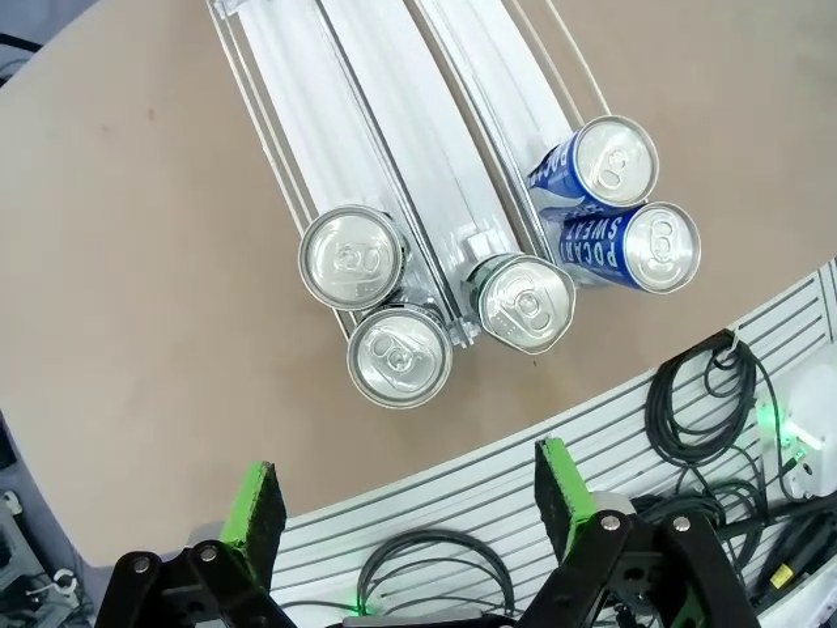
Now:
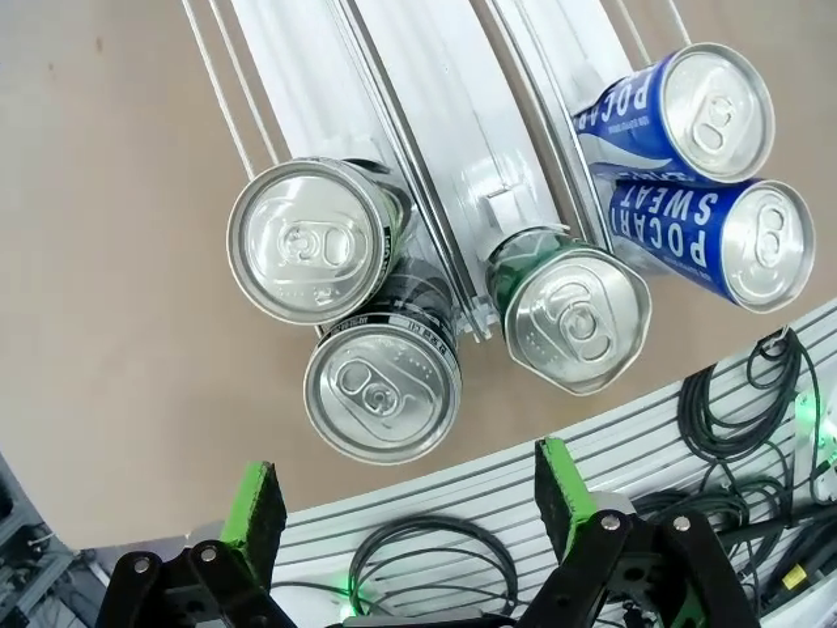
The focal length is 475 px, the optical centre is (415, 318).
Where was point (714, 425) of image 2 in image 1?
[681, 434]
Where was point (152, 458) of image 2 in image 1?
[187, 468]
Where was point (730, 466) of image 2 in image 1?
[701, 470]
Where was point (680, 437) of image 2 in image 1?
[651, 446]
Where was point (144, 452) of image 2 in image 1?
[180, 463]
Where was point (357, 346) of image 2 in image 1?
[384, 324]
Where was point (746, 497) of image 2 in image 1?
[720, 500]
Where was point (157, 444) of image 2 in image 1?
[193, 454]
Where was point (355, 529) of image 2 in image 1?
[359, 546]
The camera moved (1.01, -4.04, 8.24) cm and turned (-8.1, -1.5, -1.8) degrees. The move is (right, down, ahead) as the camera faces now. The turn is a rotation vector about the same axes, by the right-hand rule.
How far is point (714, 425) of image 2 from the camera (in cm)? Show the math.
Match in image 1: (681, 434)
Lens distortion: too large to triangulate
Estimated depth: about 46.8 cm
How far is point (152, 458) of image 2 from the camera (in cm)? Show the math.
Match in image 1: (187, 468)
Lens distortion: too large to triangulate
Estimated depth: about 35.4 cm
